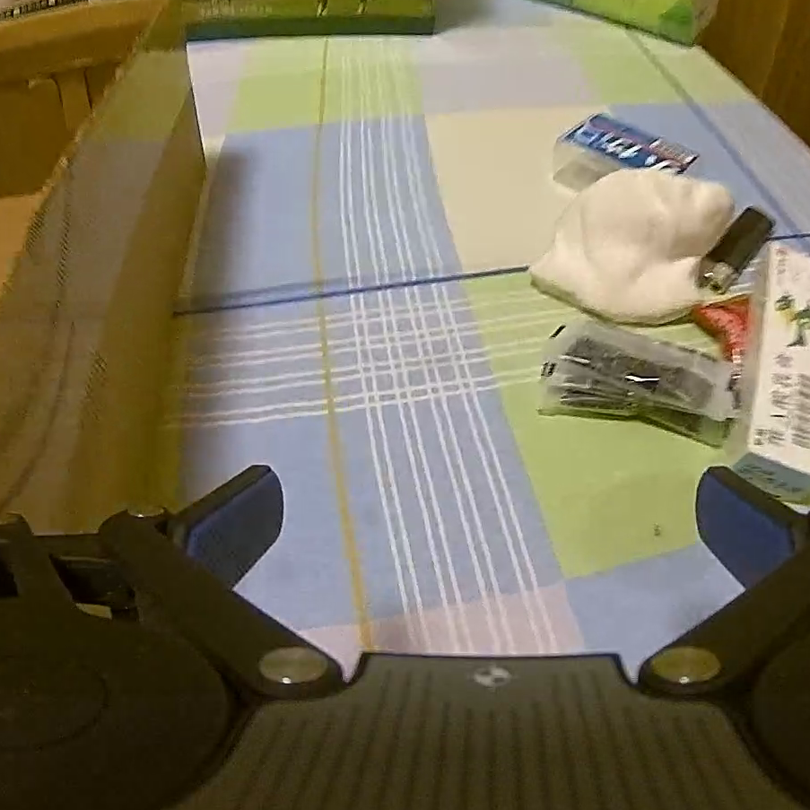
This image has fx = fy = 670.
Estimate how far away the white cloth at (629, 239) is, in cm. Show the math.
Physical size ≈ 7.6 cm
Opposite edges: (562, 215), (698, 264)
Size in pixels = √((698 - 562)² + (264 - 215)²) = 145 px
Depth = focal length × physical size / size in pixels = 670 × 7.6 / 145 = 35.1 cm
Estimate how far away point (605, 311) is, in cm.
33.4
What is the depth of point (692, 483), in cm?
27.2
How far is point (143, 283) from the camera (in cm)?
27.1
